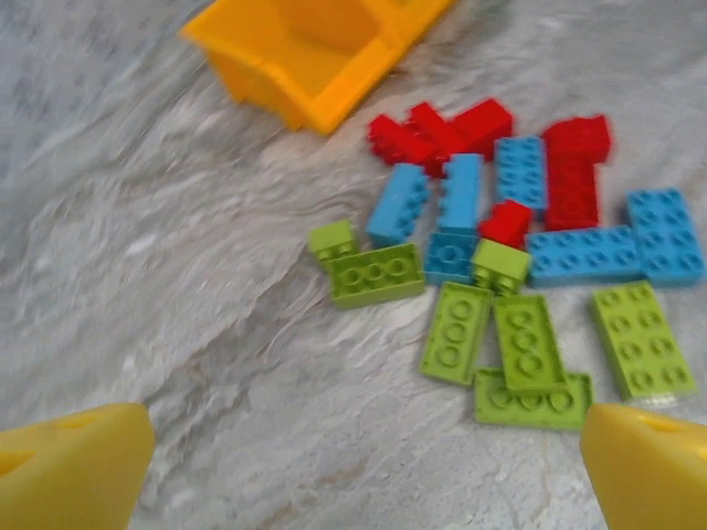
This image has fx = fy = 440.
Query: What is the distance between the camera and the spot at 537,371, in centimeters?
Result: roughly 24.2 centimeters
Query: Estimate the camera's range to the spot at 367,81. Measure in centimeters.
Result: roughly 38.0 centimeters
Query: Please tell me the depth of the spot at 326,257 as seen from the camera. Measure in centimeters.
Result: roughly 30.8 centimeters
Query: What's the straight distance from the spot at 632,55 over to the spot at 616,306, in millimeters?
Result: roughly 241 millimeters
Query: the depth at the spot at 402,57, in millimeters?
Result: roughly 430 millimeters
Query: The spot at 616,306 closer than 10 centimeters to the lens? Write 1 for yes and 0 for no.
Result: 0
